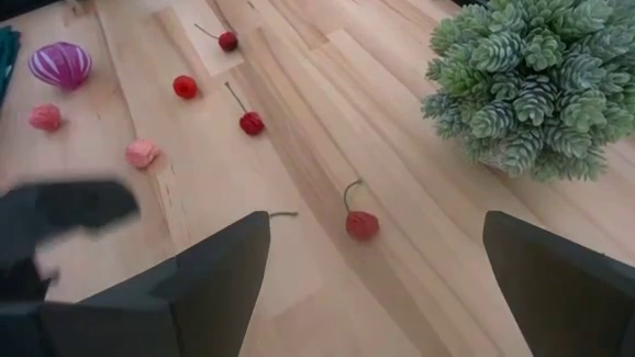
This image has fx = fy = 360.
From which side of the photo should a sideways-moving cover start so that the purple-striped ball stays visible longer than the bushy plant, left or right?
right

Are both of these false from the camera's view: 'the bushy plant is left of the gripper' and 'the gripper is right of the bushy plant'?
yes

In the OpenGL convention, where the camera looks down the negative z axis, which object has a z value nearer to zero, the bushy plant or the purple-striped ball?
the bushy plant

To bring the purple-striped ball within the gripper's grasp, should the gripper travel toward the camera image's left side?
yes

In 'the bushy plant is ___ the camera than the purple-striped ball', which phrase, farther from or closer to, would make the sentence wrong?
farther from

